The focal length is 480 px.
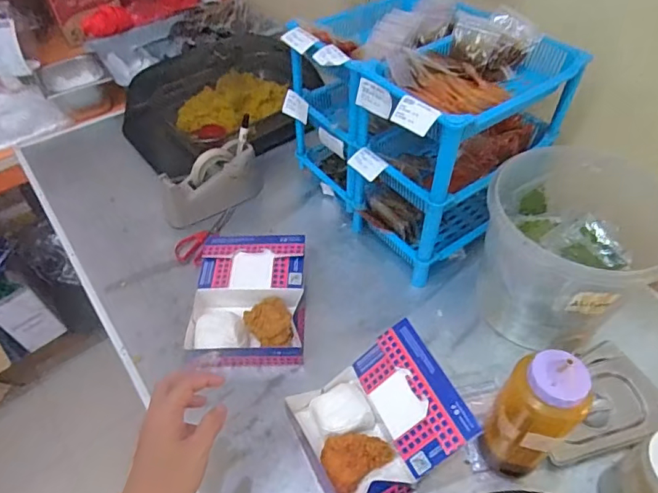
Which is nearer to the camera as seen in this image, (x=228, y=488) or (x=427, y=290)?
(x=228, y=488)

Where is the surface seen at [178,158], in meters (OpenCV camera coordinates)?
(-0.335, -0.196, 1.069)

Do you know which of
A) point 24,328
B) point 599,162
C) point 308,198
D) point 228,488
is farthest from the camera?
point 24,328

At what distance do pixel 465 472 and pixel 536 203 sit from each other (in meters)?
0.431

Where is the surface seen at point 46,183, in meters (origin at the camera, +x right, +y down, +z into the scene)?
(-0.589, -0.132, 1.000)

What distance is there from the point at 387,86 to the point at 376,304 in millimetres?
364

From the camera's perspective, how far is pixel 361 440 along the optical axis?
2.067 feet

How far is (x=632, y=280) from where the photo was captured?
0.602 m

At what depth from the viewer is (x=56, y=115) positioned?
1185 millimetres

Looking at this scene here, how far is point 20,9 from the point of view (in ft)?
4.372

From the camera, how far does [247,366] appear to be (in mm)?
749

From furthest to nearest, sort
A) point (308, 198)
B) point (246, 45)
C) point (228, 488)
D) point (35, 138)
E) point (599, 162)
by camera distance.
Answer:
1. point (246, 45)
2. point (35, 138)
3. point (308, 198)
4. point (599, 162)
5. point (228, 488)

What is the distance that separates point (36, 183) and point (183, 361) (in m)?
0.557

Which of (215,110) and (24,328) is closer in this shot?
(215,110)

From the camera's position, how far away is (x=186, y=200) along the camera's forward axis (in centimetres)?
89.9

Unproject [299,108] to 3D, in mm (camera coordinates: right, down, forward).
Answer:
(-56, -258, 894)

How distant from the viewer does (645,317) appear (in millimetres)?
822

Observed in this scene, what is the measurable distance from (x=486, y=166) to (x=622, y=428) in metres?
0.428

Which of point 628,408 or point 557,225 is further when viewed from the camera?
point 557,225

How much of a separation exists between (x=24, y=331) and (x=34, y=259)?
0.226 meters

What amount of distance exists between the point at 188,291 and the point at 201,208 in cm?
17.1

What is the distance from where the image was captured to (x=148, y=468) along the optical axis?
0.446 m

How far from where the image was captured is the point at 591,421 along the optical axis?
0.687 metres
